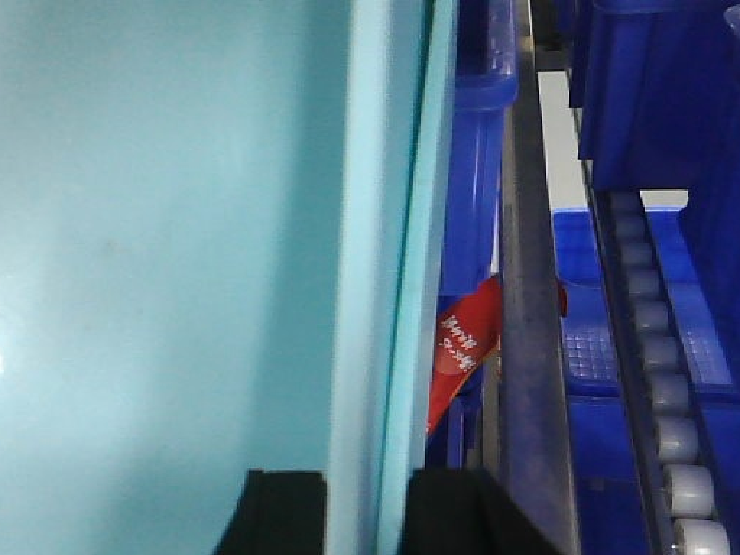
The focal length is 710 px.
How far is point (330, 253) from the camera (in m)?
0.23
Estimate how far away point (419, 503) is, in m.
0.10
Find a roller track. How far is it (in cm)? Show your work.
Location: (674, 479)
Edge pixels: (635, 451), (706, 433)
Apparent size = √((706 − 635)² + (451 − 433)²) = 73 px
True size ≈ 4.5 cm
Distance = focal length × true size ÷ apparent size = 710 × 4.5 ÷ 73 = 43.8 cm
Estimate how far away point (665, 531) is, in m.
0.41
